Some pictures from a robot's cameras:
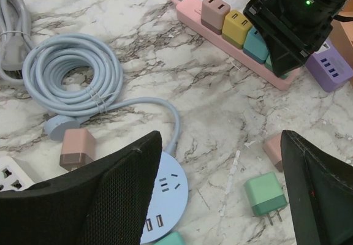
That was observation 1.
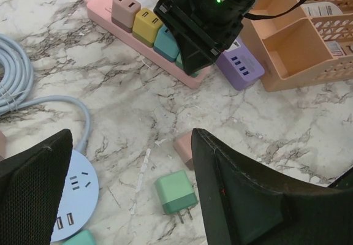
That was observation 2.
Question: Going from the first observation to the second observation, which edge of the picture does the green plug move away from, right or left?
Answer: Right.

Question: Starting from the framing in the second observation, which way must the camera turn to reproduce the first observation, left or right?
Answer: Left.

